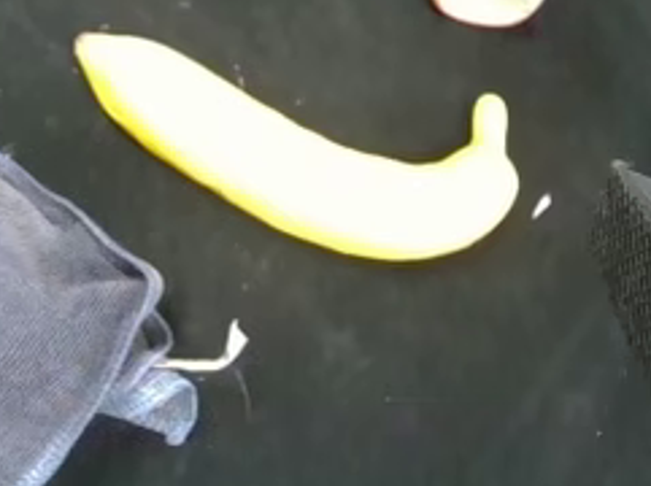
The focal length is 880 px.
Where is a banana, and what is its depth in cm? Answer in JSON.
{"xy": [376, 206], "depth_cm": 31.3}
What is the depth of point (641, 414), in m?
0.36
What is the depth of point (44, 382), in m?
0.23
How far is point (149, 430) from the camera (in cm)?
28.4
